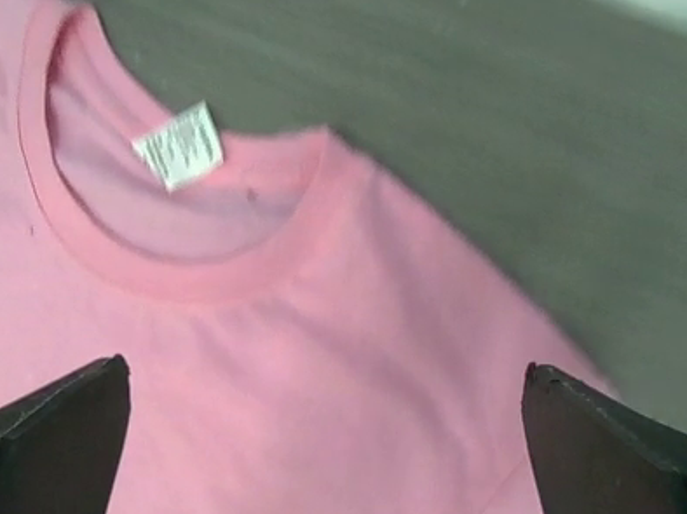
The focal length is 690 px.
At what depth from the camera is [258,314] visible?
303 millimetres

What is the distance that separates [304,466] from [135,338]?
0.100 m

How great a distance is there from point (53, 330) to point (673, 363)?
278 mm

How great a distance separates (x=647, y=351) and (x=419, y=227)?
10.4 cm

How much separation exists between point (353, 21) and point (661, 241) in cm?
16.8

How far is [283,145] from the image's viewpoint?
0.316 metres

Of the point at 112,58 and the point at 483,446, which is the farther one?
the point at 112,58

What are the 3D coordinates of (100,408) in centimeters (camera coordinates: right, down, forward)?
(-4.8, 3.0, 13.1)

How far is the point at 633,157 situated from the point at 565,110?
0.034 metres

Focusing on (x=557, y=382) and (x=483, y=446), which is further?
(x=483, y=446)

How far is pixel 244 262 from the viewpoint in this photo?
30.7 centimetres

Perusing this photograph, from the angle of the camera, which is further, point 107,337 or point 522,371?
point 107,337

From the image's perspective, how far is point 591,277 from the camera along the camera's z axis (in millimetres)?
276

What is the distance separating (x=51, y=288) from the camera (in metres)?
0.334

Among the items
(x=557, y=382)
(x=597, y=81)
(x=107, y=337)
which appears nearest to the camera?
(x=557, y=382)

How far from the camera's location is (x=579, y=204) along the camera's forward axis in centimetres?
28.3

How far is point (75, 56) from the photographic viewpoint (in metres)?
0.354

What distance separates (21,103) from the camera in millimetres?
355

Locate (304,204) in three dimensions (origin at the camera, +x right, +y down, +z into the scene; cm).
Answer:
(-1.7, -2.2, 30.0)

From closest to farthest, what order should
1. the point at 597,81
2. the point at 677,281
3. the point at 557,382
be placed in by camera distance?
the point at 557,382, the point at 677,281, the point at 597,81

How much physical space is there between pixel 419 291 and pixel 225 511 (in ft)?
0.418

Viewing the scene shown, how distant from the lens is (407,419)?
27.9cm

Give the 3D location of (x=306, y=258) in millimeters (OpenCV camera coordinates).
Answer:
(-16, 1, 299)
